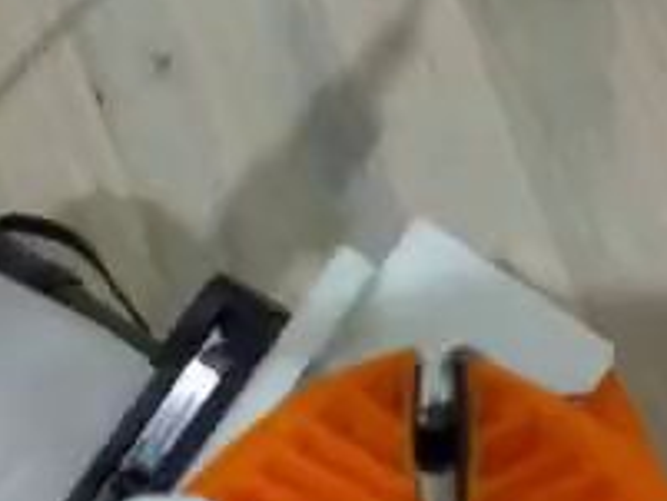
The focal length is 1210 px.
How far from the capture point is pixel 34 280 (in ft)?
0.900

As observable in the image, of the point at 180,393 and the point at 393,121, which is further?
the point at 393,121

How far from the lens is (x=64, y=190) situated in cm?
46.4

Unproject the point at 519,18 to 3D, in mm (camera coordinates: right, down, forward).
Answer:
(66, -82, 434)

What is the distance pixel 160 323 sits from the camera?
454 millimetres

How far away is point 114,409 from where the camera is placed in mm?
250

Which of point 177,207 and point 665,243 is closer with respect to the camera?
point 665,243

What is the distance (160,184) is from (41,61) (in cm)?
6.5

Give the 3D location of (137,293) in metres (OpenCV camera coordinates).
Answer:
(-0.072, 0.016, 0.456)

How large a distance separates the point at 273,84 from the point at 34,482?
0.240 meters

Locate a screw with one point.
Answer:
(439, 419)

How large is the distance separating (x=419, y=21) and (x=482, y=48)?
0.081ft

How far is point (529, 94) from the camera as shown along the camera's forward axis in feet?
1.415

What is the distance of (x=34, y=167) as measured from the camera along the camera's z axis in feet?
1.532

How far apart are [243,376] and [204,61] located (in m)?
0.231

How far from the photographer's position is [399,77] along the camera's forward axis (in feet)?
1.447

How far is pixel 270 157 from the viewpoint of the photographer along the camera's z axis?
1.473 ft

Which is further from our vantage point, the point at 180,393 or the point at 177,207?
the point at 177,207
